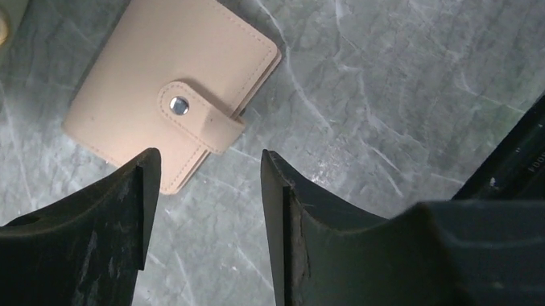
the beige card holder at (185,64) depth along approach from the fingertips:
52 millimetres.
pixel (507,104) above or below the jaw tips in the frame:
Above.
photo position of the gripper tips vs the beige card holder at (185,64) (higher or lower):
Lower.
